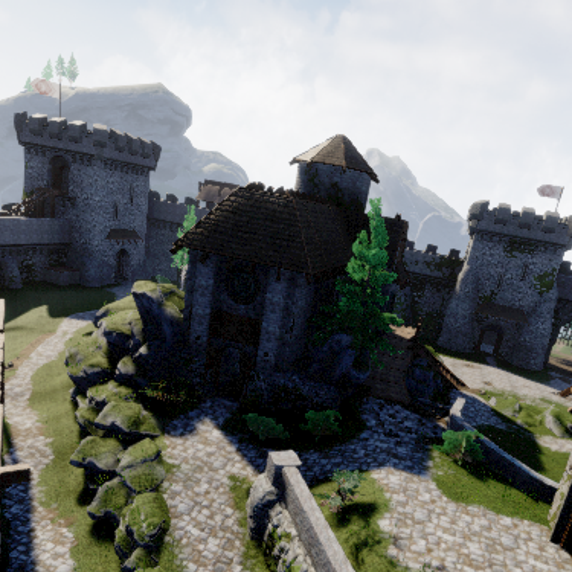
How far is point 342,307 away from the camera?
82.0 feet

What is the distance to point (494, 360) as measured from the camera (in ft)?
180

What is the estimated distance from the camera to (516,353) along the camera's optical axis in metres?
54.8

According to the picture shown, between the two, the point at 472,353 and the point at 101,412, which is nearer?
the point at 101,412

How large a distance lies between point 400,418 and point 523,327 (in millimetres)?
39080

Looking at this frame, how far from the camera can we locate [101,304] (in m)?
50.5

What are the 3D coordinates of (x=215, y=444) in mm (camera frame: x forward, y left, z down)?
(21322, 3105, 7150)

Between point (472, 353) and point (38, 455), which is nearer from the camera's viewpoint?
point (38, 455)

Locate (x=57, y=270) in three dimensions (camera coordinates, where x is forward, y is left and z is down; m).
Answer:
(56.89, 24.99, -1.23)

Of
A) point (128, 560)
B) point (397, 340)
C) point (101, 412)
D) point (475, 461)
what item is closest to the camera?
point (128, 560)

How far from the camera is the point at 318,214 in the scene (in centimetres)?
2855

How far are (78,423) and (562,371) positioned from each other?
5584 cm

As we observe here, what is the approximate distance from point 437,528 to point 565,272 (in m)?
54.5

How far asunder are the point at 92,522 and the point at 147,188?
53983 mm

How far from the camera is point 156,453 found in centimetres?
1989

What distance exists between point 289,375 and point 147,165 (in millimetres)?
48218

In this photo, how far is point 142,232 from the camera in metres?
67.5

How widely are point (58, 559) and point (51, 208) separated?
48.7 meters

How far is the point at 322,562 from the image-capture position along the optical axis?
41.4ft

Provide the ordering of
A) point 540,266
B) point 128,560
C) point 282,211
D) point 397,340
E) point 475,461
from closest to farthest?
point 128,560 → point 475,461 → point 282,211 → point 397,340 → point 540,266

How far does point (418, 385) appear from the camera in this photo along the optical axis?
1135 inches

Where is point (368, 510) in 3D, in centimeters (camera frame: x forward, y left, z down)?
(1507, -273, 742)

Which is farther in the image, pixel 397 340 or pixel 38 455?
pixel 397 340
